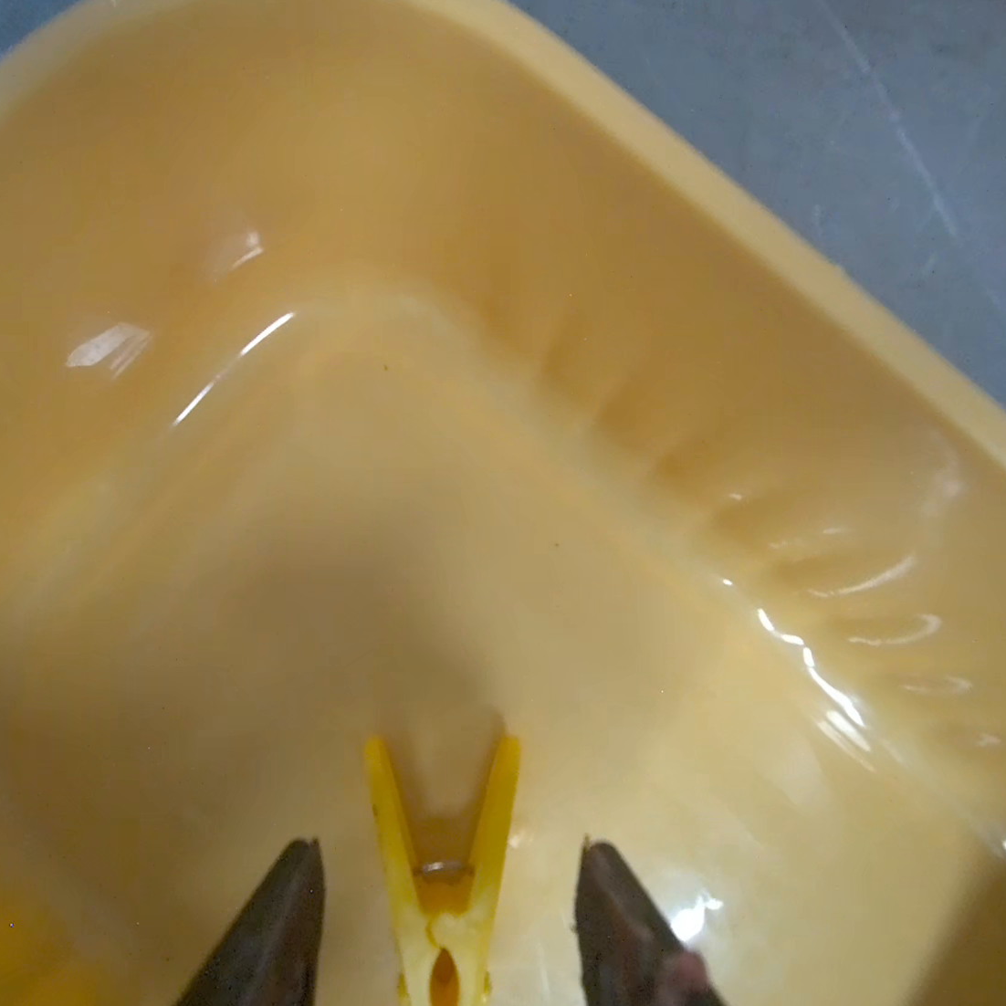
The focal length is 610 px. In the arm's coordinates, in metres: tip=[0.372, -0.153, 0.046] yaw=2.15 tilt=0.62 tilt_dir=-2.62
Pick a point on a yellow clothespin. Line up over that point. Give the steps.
Yellow clothespin: at (444, 930)
Where the gripper would land: (457, 812)
Offset right in the image ≈ -0.002 m
Offset up in the image ≈ -0.014 m
Image right, in the arm's axes = (cos(yaw), sin(yaw)) = (cos(2.15), sin(2.15)) = (-0.547, 0.837)
Image up, in the arm's axes = (-sin(yaw), cos(yaw)) = (-0.837, -0.547)
Move = offset right × image right + offset up × image up = -0.002 × (-0.547, 0.837) + (-0.014) × (-0.837, -0.547) = (0.013, 0.006) m
Goal = tip + move = (0.372, -0.153) + (0.013, 0.006) = (0.385, -0.147) m
Length of the move = √(0.013² + 0.006²) = 0.014 m
Already lined up (within 0.02 m)? 0.014 < 0.02, so yes
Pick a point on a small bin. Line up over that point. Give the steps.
Small bin: at (277, 160)
Where the gripper would land: (457, 812)
Offset right in the image ≈ -0.031 m
Offset up in the image ≈ 0.105 m
Image right, in the arm's axes = (cos(yaw), sin(yaw)) = (cos(2.15), sin(2.15)) = (-0.547, 0.837)
Image up, in the arm's axes = (-sin(yaw), cos(yaw)) = (-0.837, -0.547)
Move = offset right × image right + offset up × image up = -0.031 × (-0.547, 0.837) + 0.105 × (-0.837, -0.547) = (-0.071, -0.083) m
Goal = tip + move = (0.372, -0.153) + (-0.071, -0.083) = (0.301, -0.236) m
Length of the move = √((-0.071)² + (-0.083)²) = 0.109 m
Already lined up (within 0.02 m)? 0.109 ≥ 0.02, so no
